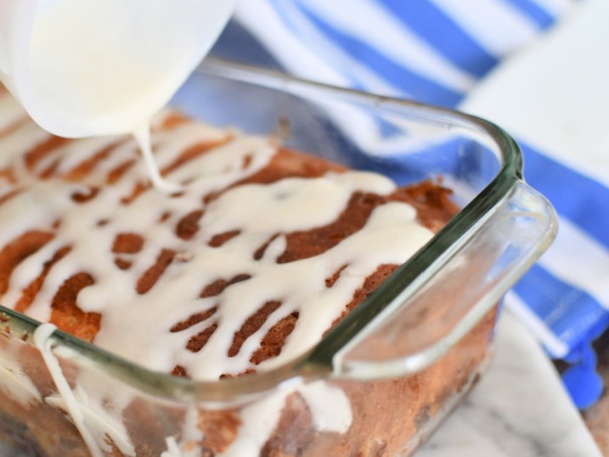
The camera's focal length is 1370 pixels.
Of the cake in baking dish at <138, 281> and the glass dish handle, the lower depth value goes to the glass dish handle.
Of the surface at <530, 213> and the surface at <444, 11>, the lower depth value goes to the surface at <530, 213>.
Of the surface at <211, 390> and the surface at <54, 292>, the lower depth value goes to the surface at <211, 390>.
